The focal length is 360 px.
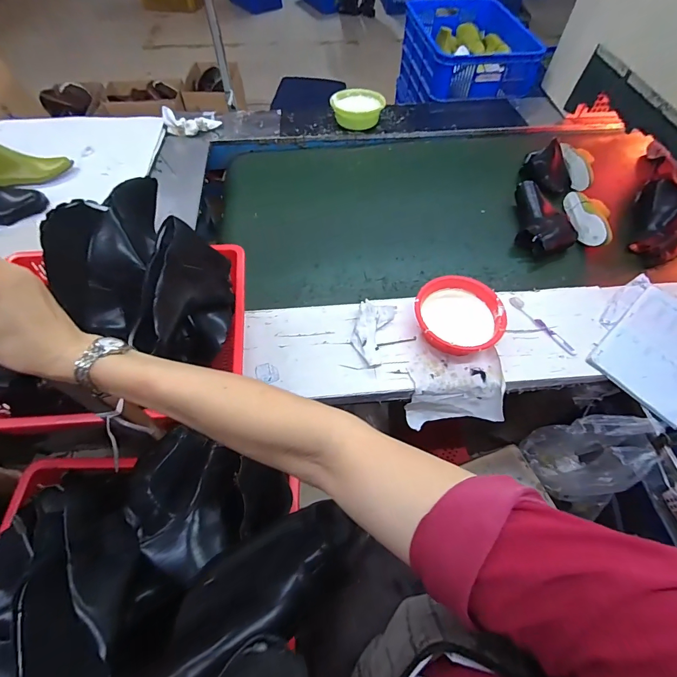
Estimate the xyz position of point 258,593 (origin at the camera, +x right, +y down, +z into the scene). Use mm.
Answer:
(-74, 237, 336)

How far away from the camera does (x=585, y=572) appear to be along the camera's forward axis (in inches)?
6.43

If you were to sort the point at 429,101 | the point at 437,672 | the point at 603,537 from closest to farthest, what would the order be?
the point at 603,537 < the point at 437,672 < the point at 429,101

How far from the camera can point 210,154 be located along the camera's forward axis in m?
1.245

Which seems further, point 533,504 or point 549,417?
point 549,417

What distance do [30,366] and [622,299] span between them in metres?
1.131

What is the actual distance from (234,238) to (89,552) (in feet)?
2.853

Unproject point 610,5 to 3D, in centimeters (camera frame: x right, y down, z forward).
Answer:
(84.2, -103.3, 112.1)

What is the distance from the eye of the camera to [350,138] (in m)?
1.300

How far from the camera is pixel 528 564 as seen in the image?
0.182 m

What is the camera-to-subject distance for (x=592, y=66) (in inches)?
47.60

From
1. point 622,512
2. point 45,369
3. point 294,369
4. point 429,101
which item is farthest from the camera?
point 429,101

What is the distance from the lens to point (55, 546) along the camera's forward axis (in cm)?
42.1

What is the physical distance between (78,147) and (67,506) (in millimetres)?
1200

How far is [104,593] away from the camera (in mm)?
418

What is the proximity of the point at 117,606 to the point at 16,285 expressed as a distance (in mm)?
374

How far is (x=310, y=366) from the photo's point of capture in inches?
31.22

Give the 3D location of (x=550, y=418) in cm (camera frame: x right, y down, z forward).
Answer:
(78.1, 29.6, 133.4)

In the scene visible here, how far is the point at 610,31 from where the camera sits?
113.1 cm

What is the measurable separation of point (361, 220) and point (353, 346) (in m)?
0.482

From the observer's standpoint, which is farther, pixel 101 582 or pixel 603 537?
pixel 101 582

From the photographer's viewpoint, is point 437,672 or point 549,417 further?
point 549,417

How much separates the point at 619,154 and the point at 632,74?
29.6 cm
